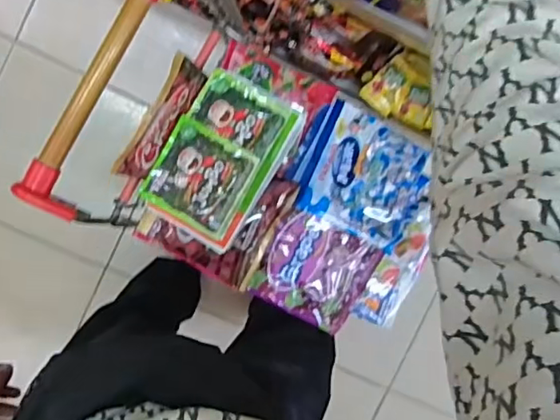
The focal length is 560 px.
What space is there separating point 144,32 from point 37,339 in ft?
2.501

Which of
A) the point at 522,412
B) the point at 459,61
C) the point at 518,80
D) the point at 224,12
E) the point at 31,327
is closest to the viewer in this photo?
the point at 522,412

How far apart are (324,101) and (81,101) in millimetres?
321

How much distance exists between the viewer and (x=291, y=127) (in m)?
0.744

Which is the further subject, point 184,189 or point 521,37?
point 184,189

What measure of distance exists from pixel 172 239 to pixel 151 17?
692 millimetres

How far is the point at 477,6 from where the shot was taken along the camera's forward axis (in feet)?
1.210

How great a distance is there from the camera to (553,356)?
0.264m

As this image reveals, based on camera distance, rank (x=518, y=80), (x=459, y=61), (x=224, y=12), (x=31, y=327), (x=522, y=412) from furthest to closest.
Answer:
(x=31, y=327)
(x=224, y=12)
(x=459, y=61)
(x=518, y=80)
(x=522, y=412)

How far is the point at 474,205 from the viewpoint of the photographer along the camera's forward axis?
32.2cm

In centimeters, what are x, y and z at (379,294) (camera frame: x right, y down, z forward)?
(14.9, 12.6, 84.4)

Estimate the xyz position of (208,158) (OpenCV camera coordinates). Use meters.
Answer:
(-0.093, -0.067, 0.733)

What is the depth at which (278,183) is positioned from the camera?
0.760 meters

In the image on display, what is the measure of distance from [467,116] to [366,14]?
0.588m

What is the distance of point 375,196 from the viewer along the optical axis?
0.795m

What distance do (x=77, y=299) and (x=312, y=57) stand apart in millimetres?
791

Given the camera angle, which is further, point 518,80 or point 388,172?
point 388,172

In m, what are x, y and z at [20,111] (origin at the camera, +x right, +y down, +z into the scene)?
(-0.599, -0.227, 1.297)

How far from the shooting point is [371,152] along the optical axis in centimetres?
79.4

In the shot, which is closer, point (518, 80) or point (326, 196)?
point (518, 80)

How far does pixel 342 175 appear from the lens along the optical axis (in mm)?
781

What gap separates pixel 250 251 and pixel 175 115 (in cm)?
20.6

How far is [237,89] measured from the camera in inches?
29.06
